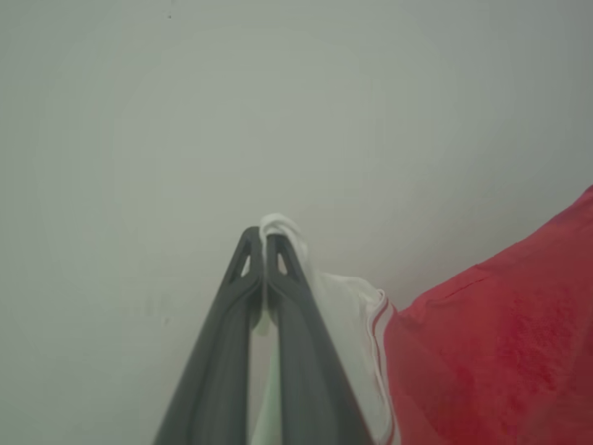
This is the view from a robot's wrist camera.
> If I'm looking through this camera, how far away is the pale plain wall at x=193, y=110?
Estimated at 11.0 in.
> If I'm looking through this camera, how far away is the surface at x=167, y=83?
Estimated at 10.6 in.
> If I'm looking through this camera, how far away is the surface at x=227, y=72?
Estimated at 11.2 in.
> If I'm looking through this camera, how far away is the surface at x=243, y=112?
Estimated at 11.7 in.
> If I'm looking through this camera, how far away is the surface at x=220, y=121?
Estimated at 11.4 in.
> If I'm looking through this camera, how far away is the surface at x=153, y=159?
Estimated at 10.8 in.
